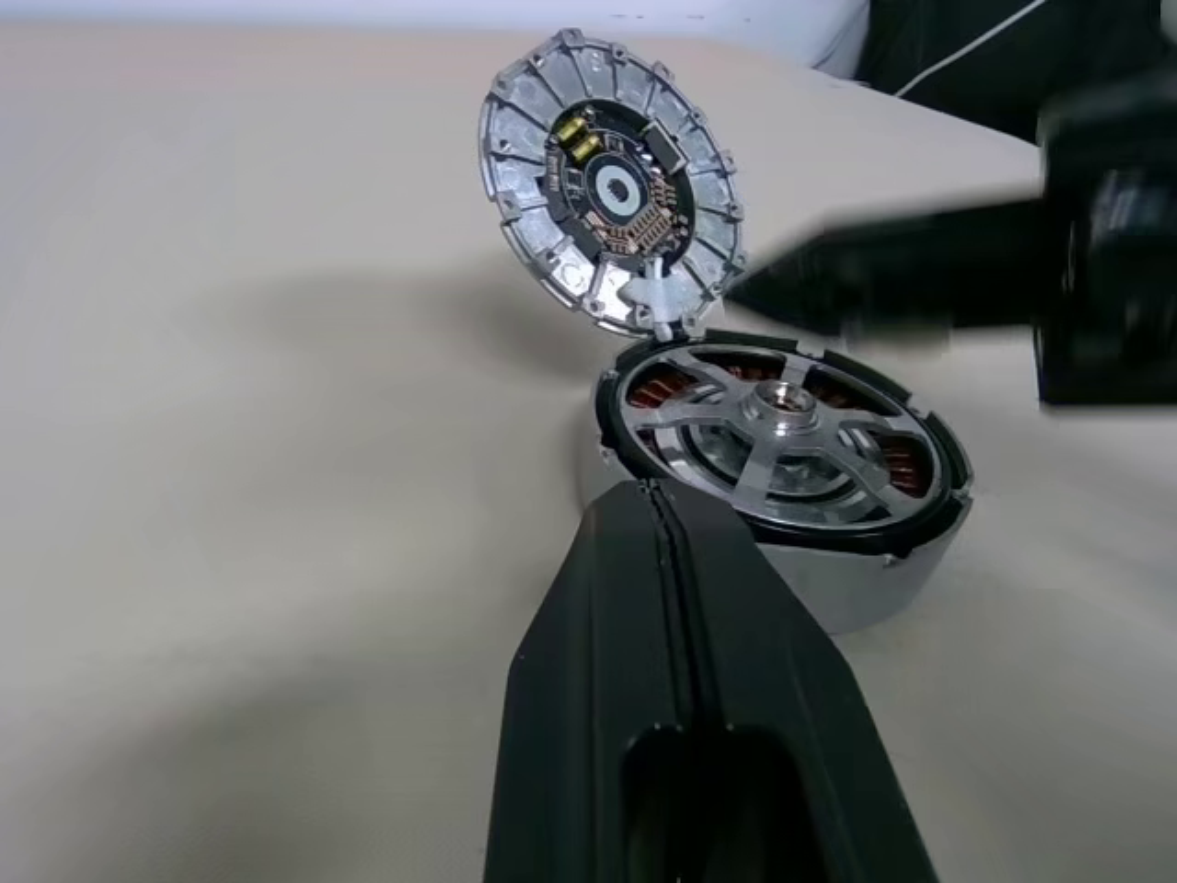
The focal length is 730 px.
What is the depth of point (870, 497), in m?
0.165
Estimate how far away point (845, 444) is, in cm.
17.9
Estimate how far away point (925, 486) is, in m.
0.171
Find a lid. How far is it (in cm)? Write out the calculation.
Pixel: (607, 173)
Endpoints: (524, 58), (700, 318)
Size in the image = sqrt((700 - 524)^2 + (318 - 58)^2) = 314 px
Actual size: about 8.8 cm
Depth = focal length * actual size / size in the image = 730 * 8.8 / 314 = 20.5 cm
